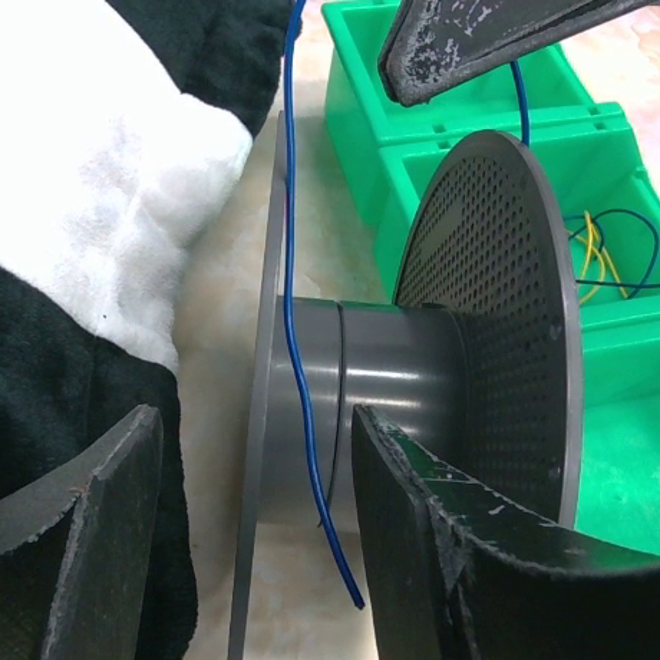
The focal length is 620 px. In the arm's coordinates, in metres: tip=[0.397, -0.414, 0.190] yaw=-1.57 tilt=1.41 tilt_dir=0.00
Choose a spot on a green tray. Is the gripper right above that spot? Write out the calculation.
Green tray: pixel (370, 122)
Going straight down, the gripper lands at: (260, 474)
Error right in the picture ≈ 0.058 m
Error up in the picture ≈ 0.207 m
Picture right, in the arm's axes = (cos(yaw), sin(yaw)) = (cos(-1.57), sin(-1.57)) = (0.001, -1.000)
Picture up, in the arm's axes = (-sin(yaw), cos(yaw)) = (1.000, 0.001)
Move = error right × picture right + error up × picture up = 0.058 × (0.001, -1.000) + 0.207 × (1.000, 0.001) = (0.207, -0.058) m
Target = tip + move = (0.397, -0.414) + (0.207, -0.058) = (0.604, -0.472) m
Length of the move = √(0.207² + (-0.058)²) = 0.215 m
Lined up (within 0.02 m)? 0.215 ≥ 0.02, so no
